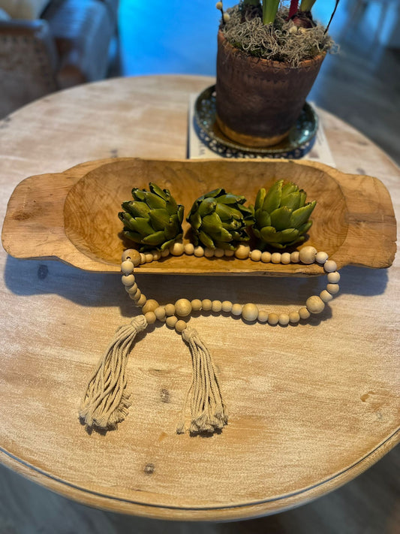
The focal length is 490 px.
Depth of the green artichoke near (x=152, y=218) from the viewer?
719 millimetres
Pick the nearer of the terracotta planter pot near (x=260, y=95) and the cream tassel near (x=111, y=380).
The cream tassel
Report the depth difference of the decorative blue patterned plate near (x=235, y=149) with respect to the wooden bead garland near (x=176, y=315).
185 millimetres
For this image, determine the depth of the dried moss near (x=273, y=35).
771 millimetres
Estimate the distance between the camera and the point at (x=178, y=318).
738 millimetres
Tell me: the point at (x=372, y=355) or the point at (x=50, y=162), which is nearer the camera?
The point at (x=372, y=355)
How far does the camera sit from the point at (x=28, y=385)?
669 millimetres
